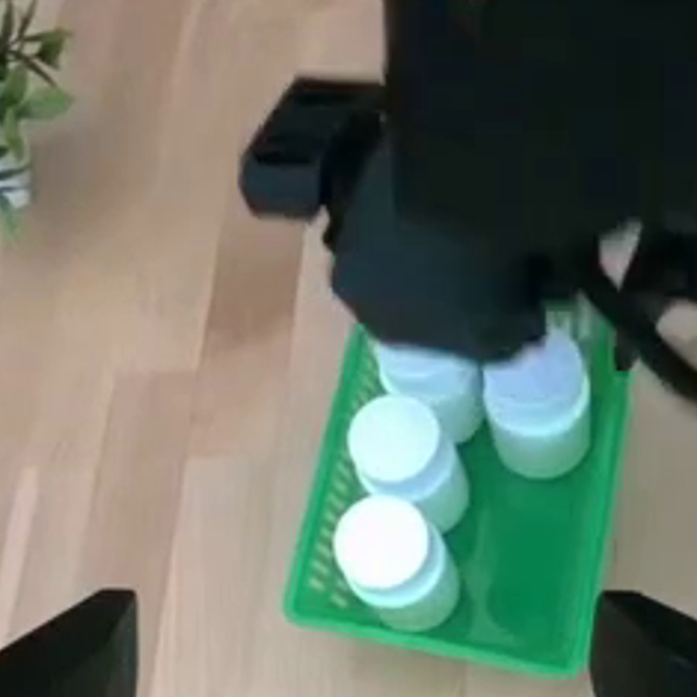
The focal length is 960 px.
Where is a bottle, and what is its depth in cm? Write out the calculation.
Pixel: (392, 553)
Edges: (361, 599), (431, 529)
Apparent size = sqrt((431 - 361)^2 + (599 - 529)^2) = 99 px
True size: about 3.6 cm
Distance = focal length * true size / apparent size = 960 * 3.6 / 99 = 34.9 cm
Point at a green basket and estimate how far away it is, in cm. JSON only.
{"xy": [529, 532], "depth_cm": 41.0}
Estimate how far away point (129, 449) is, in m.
0.494
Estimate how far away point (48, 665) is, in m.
0.084
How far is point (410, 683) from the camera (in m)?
0.404
